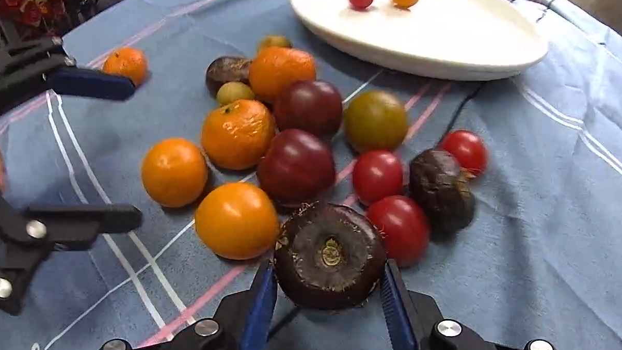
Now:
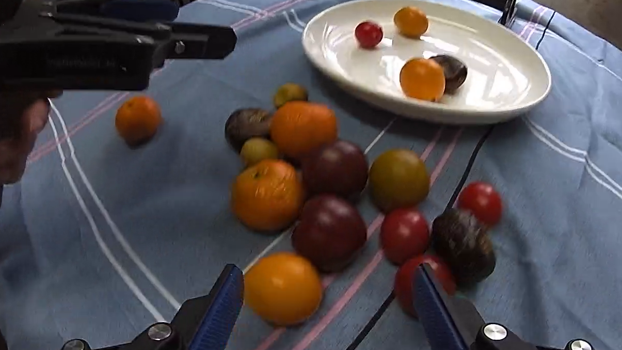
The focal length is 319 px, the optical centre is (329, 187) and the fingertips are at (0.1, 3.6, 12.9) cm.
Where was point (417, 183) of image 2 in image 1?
[394, 126]
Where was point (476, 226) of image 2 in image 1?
[453, 167]
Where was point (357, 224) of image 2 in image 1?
[327, 161]
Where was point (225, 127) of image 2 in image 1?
[206, 73]
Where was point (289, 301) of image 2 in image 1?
[244, 233]
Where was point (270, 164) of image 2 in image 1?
[243, 102]
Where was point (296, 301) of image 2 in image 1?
[251, 233]
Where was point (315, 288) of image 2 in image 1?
[271, 219]
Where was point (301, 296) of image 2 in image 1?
[257, 227]
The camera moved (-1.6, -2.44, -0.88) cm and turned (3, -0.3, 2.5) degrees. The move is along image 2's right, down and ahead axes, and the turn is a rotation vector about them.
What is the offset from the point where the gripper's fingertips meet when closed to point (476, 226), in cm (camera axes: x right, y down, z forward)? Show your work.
Same point in image 1: (453, 167)
Lens distortion: too large to triangulate
Depth by eye ≈ 14.7 cm
Right of the camera ≈ 7.4 cm
Down from the camera ≈ 1.9 cm
Offset = (right, down, depth) - fingertips = (7.4, 1.9, 14.7) - (0.1, 3.6, 12.9) = (7.3, -1.7, 1.8) cm
Between the fingers? no
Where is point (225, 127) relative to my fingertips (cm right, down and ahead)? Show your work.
Same point in image 1: (206, 73)
Lens distortion: too large to triangulate
Depth by eye ≈ 22.7 cm
Right of the camera ≈ -7.8 cm
Down from the camera ≈ -4.5 cm
Offset = (right, down, depth) - fingertips = (-7.8, -4.5, 22.7) - (0.1, 3.6, 12.9) = (-7.9, -8.1, 9.8) cm
Between the fingers? no
